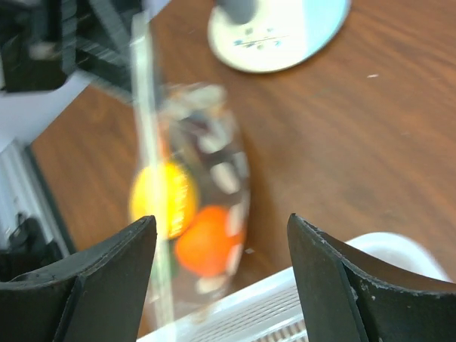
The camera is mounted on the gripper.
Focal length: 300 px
Is the smooth yellow lemon on the left or right of the gripper as seen in the photo? Return JSON.

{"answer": "left"}

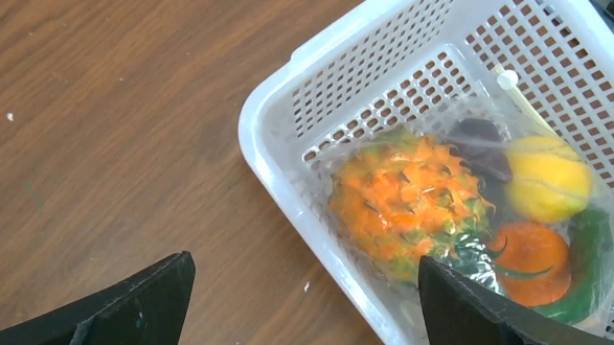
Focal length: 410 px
Is the lemon on the left or right of the gripper as seen in the photo? Return JSON.

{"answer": "right"}

